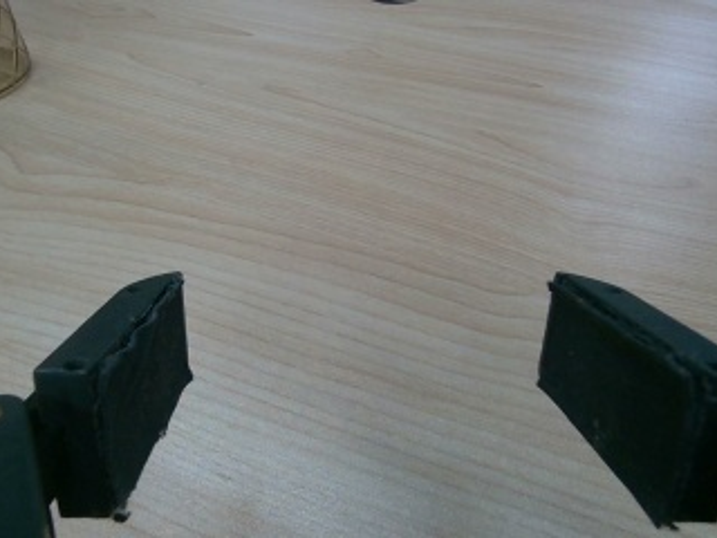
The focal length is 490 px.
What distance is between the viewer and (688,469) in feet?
0.22

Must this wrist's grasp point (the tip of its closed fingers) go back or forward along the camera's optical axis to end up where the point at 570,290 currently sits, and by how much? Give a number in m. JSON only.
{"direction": "back", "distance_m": 0.025}

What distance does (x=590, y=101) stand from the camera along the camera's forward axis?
0.891 feet

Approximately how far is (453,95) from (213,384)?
0.658 ft

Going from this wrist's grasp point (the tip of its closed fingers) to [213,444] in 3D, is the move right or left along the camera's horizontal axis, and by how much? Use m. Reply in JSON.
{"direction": "left", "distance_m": 0.043}

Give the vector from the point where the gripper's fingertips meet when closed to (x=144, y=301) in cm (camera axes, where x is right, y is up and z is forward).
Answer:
(-3.7, 0.1, -3.1)

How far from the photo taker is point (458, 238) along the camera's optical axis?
0.653ft

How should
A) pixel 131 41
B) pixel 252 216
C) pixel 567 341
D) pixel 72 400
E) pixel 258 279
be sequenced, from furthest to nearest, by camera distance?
pixel 131 41 → pixel 252 216 → pixel 258 279 → pixel 567 341 → pixel 72 400

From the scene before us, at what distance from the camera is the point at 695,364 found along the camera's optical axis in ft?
0.21

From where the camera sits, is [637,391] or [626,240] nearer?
[637,391]

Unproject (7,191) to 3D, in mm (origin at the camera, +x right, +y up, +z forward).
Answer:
(-153, 34, 200)

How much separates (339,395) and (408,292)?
0.05m

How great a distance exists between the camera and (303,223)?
0.654ft

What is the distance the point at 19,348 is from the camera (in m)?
0.15

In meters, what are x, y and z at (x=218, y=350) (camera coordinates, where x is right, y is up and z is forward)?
(-0.047, -0.027, 0.159)

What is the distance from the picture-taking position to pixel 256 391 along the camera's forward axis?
0.15 meters

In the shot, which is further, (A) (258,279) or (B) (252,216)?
(B) (252,216)

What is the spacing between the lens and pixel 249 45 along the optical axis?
29.3 centimetres

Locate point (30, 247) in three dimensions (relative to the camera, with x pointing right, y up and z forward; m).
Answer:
(-0.129, 0.008, 0.181)

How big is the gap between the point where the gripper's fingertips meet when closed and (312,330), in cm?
5.8

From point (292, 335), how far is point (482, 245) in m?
0.09

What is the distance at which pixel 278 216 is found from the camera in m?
0.20

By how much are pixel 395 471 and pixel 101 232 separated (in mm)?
144

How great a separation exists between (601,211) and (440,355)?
4.16 inches

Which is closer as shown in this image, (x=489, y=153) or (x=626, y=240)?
(x=626, y=240)

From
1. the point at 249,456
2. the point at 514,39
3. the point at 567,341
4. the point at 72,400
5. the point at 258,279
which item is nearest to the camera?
the point at 72,400

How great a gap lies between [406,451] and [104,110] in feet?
0.73
